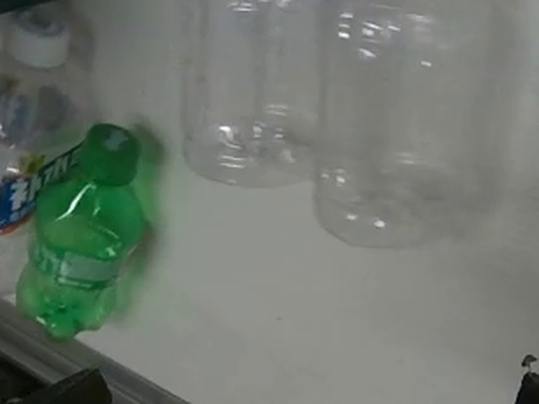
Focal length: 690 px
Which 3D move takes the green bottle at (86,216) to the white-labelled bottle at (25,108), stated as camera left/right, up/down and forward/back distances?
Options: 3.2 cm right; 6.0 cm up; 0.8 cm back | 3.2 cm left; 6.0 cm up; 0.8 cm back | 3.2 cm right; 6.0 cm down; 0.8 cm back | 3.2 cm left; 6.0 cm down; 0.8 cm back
3.2 cm left; 6.0 cm up; 0.8 cm back
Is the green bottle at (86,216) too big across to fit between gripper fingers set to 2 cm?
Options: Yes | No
Yes
